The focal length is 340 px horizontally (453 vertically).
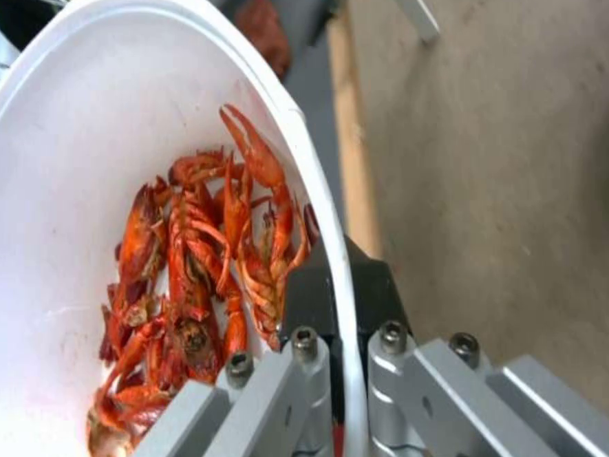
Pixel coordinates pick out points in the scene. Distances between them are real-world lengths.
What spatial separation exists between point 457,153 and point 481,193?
0.12 m

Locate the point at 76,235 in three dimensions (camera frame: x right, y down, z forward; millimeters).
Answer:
(-143, 3, 211)

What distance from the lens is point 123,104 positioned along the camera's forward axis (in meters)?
0.19

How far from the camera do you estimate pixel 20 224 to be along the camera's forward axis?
0.631 ft

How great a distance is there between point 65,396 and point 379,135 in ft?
3.81

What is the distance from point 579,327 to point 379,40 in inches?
37.35

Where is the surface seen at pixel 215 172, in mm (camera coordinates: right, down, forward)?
(-52, -24, 196)

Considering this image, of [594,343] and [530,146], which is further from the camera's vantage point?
[530,146]

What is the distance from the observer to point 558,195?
875mm

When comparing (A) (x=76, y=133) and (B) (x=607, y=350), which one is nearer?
(A) (x=76, y=133)

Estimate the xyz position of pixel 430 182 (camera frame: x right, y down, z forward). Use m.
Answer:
(0.408, -0.112, 1.095)

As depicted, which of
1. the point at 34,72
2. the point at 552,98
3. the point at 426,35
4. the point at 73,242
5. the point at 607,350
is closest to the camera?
the point at 34,72

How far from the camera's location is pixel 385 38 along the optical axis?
4.221ft

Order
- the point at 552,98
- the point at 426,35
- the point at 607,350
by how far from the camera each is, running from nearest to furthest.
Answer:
1. the point at 607,350
2. the point at 552,98
3. the point at 426,35

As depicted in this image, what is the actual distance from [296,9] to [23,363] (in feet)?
1.48

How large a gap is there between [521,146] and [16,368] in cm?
110.5

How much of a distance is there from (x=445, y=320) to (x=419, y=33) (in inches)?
28.87

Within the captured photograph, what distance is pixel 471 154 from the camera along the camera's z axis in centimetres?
103.0

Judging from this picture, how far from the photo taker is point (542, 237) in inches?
34.79

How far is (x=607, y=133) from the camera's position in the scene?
2.730 feet

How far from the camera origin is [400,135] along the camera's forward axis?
1186 mm

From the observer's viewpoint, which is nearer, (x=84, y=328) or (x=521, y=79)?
(x=84, y=328)

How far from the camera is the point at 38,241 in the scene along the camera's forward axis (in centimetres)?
20.0
